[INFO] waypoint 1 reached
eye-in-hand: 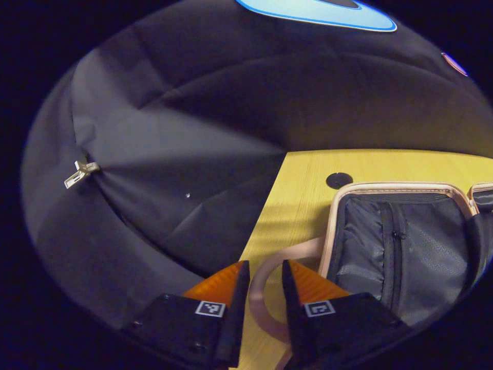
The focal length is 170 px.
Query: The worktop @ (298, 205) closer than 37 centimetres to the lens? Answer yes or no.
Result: Yes
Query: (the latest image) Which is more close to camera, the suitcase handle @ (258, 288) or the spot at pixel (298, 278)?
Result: The spot at pixel (298, 278)
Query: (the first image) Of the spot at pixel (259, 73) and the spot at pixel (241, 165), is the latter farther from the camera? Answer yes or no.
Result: Yes
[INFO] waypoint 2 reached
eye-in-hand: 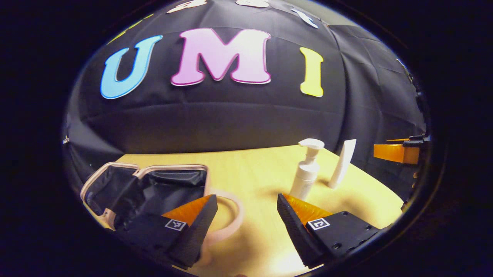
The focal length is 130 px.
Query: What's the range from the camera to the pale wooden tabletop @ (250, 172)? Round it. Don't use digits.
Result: Forty centimetres
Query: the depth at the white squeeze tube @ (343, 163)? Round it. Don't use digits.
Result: Twenty-four centimetres
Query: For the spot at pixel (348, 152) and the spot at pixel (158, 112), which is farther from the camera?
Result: The spot at pixel (158, 112)
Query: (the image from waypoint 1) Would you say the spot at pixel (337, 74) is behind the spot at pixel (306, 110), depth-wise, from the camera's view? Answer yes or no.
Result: No
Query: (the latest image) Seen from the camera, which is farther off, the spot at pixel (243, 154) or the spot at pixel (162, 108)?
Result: The spot at pixel (243, 154)
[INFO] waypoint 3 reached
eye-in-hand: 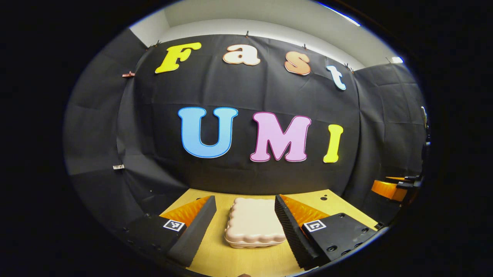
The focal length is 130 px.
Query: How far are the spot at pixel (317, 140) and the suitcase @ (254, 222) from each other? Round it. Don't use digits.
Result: Sixty-six centimetres
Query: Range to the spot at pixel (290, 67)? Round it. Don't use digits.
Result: Sixty-seven centimetres
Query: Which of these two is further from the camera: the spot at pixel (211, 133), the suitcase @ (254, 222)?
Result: The spot at pixel (211, 133)
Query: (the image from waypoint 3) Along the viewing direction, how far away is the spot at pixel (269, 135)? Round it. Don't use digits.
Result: Sixty-nine centimetres
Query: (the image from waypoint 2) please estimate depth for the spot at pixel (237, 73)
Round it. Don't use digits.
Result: Thirty-eight centimetres
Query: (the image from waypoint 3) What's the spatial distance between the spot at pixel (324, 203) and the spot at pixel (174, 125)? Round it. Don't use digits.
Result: One hundred twelve centimetres
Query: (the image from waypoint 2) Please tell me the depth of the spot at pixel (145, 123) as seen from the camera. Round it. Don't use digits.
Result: Thirty-seven centimetres
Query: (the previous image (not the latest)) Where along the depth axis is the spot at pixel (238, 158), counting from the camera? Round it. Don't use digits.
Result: Forty-nine centimetres
